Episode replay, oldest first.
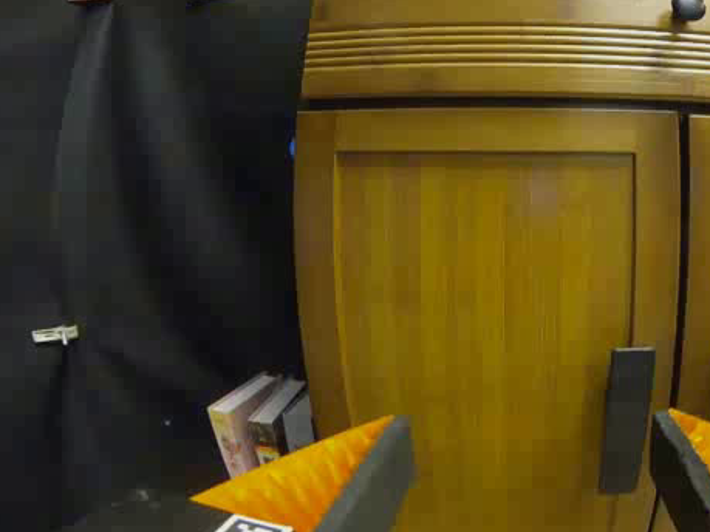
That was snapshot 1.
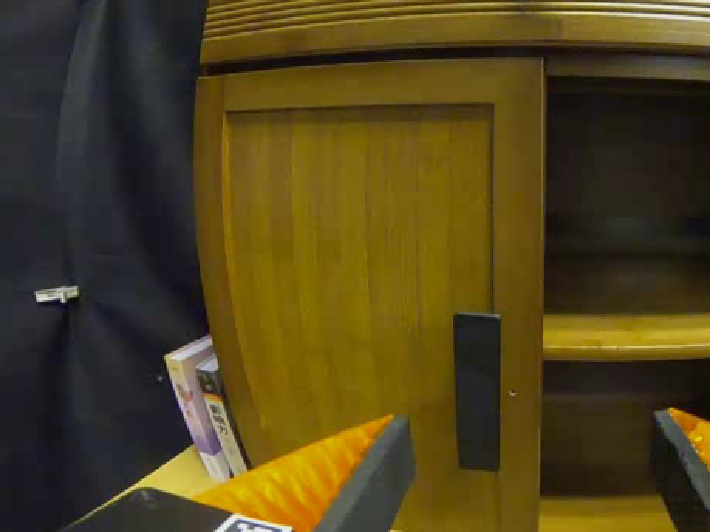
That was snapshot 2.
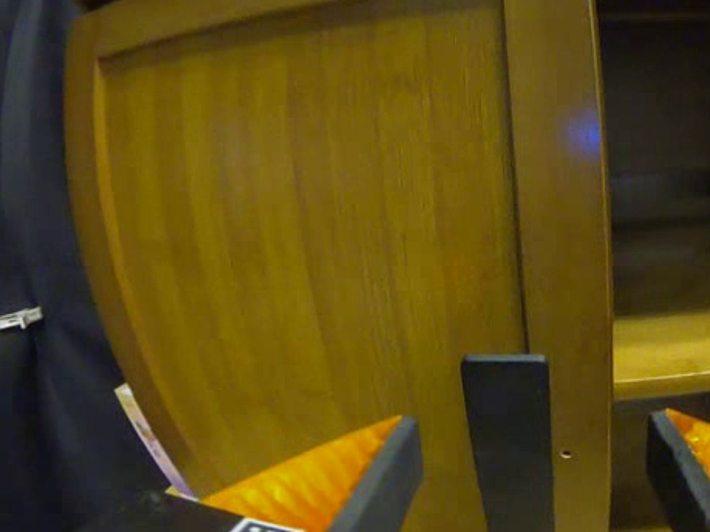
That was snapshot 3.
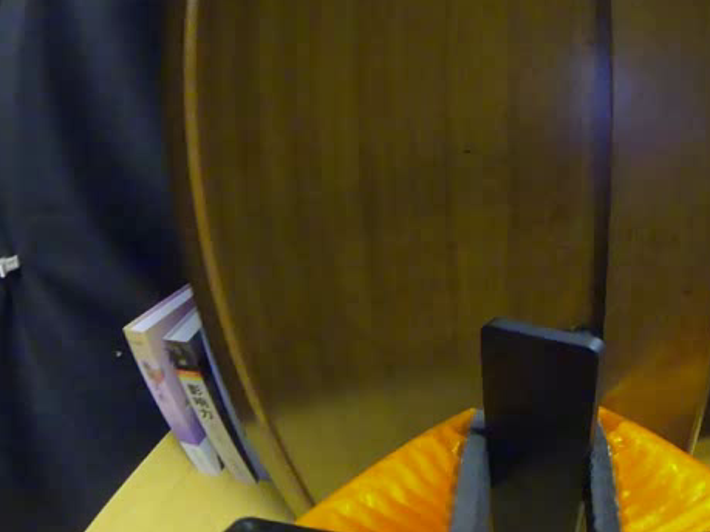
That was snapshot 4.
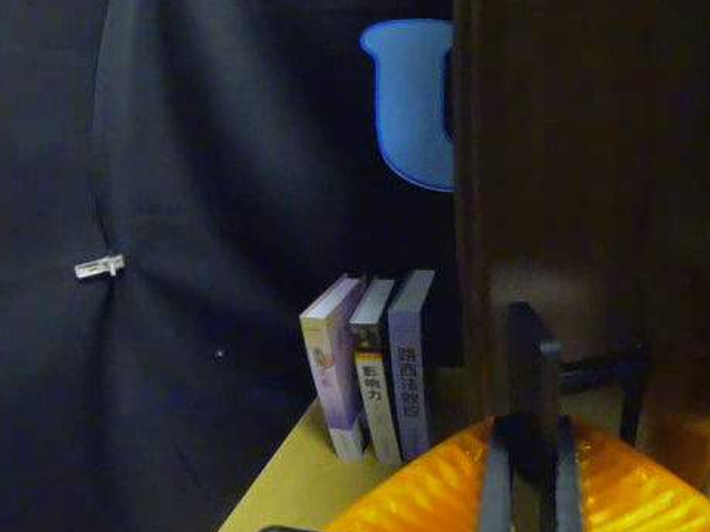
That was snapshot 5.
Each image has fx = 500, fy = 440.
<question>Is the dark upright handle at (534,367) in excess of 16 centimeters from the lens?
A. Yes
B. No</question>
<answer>B</answer>
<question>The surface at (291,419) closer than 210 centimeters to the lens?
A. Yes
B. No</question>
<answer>A</answer>
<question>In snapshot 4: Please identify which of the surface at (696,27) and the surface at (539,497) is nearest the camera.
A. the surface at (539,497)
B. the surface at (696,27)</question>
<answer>B</answer>
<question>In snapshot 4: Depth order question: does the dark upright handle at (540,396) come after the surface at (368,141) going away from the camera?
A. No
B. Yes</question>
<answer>A</answer>
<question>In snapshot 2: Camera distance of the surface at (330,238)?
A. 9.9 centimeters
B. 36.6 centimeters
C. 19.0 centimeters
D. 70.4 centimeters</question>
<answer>B</answer>
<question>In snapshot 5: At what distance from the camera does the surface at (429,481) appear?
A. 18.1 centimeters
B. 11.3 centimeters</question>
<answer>B</answer>
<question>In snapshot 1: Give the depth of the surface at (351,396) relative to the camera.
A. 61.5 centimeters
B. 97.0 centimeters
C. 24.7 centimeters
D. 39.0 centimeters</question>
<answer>D</answer>
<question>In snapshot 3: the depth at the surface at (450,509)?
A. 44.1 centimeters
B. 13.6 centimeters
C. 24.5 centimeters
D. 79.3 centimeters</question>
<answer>C</answer>
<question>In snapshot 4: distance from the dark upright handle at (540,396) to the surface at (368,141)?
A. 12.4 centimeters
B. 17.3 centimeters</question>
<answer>A</answer>
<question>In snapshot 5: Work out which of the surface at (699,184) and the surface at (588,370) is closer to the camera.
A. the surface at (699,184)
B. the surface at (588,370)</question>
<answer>A</answer>
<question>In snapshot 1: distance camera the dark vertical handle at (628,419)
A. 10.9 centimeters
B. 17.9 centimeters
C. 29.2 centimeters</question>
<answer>C</answer>
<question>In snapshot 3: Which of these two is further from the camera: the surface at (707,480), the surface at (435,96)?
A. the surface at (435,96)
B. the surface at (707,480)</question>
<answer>A</answer>
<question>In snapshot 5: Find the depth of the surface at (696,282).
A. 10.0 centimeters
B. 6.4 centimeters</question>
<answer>A</answer>
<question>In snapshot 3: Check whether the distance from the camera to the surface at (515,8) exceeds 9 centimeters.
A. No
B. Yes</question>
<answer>B</answer>
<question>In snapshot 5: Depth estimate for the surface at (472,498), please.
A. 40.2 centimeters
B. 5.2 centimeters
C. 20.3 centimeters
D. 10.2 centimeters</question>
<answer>D</answer>
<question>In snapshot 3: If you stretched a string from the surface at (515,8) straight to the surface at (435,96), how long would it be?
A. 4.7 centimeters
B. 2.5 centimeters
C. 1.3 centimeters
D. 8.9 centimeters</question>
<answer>A</answer>
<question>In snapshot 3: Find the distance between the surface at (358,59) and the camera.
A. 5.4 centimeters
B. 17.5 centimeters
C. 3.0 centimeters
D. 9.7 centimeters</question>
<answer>B</answer>
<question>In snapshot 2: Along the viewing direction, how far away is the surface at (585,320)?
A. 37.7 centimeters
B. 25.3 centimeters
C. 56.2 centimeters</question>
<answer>A</answer>
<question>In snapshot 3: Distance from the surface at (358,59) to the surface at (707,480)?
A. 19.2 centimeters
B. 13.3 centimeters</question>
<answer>A</answer>
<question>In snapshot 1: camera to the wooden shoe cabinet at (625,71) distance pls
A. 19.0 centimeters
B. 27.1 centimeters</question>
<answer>B</answer>
